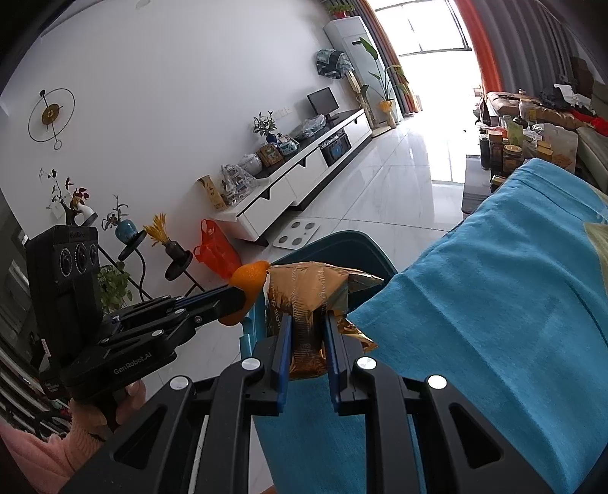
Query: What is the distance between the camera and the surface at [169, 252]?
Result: Approximately 128.8 cm.
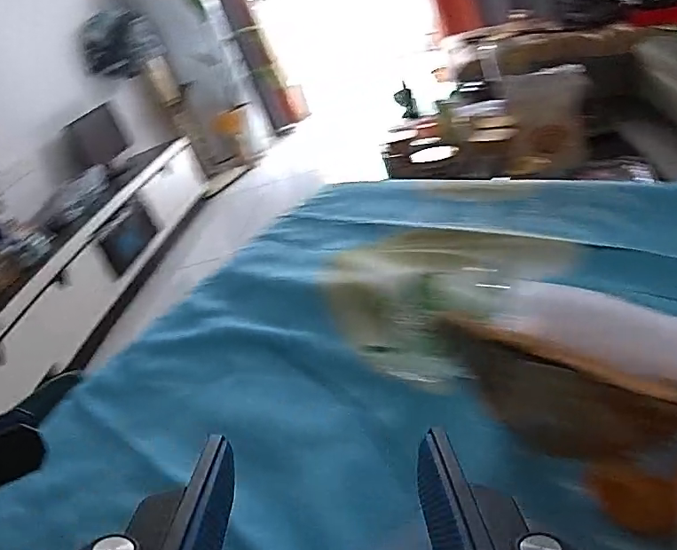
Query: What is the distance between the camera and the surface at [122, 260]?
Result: Approximately 222.5 cm.
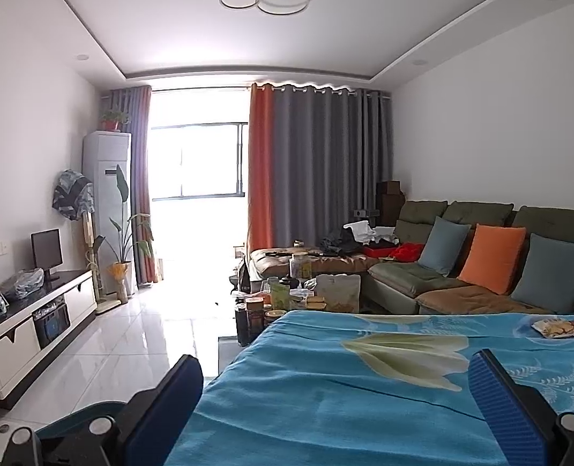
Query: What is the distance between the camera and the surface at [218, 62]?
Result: Approximately 311.1 cm.
